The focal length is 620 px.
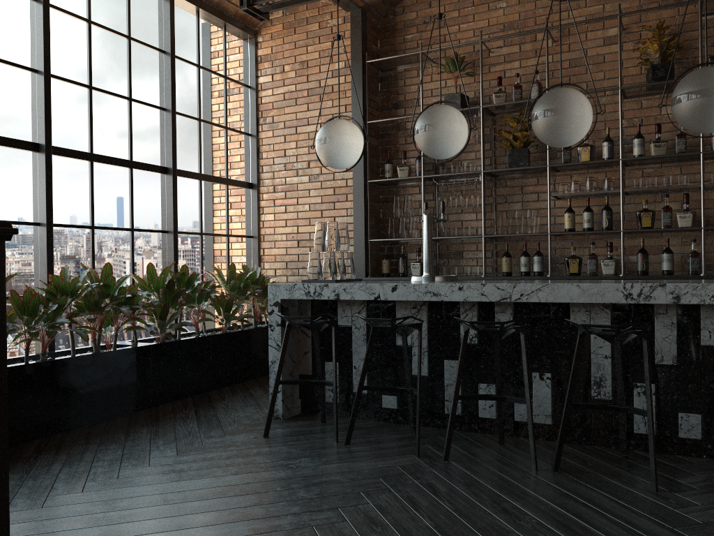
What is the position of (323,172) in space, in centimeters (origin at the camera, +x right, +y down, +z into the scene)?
(-34, -95, 615)

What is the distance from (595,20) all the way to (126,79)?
385 centimetres

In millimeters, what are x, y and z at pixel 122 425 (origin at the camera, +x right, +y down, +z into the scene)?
(-1518, 1017, 4000)

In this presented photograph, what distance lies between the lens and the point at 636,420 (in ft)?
10.7

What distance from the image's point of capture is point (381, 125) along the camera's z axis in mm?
6323

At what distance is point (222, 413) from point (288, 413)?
0.50m

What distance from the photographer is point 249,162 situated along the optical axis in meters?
6.51

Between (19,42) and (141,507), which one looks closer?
(141,507)

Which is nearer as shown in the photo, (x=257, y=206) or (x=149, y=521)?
(x=149, y=521)

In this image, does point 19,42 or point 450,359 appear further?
point 19,42

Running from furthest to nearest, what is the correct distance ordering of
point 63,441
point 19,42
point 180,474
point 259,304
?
point 259,304 > point 19,42 > point 63,441 > point 180,474

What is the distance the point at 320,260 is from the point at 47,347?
2002mm

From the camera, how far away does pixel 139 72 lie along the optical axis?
5189mm

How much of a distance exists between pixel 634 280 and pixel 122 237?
149 inches

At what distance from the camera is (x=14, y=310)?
3.71m

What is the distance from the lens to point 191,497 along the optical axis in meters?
2.72

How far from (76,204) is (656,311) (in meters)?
3.98

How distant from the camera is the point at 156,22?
536cm

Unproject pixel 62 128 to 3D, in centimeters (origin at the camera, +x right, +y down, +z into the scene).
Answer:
(-216, -102, 453)

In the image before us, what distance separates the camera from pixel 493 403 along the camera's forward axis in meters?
3.63

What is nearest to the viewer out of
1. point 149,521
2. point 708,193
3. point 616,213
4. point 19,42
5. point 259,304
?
point 149,521

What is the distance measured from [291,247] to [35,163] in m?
2.62

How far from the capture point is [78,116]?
4.65 m
